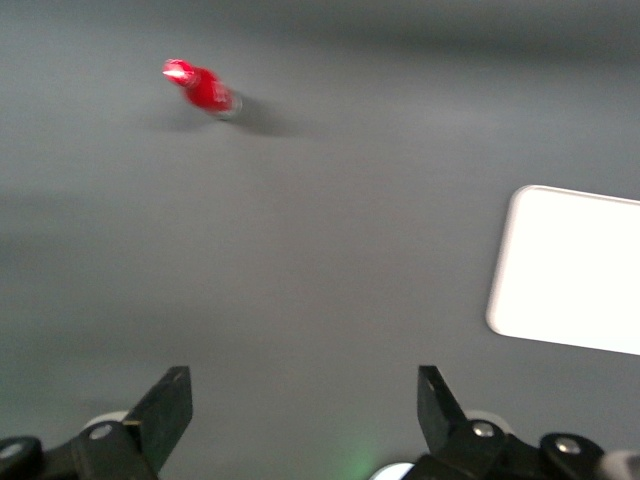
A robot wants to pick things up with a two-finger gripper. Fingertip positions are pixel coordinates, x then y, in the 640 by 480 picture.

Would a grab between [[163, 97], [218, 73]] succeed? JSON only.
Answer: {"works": true}

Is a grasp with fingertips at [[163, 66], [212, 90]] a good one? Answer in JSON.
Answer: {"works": true}

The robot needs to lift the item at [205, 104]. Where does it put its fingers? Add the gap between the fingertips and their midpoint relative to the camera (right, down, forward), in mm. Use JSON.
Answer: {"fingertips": [[165, 99], [214, 62]], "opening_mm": 77, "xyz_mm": [-169, -201, 480]}

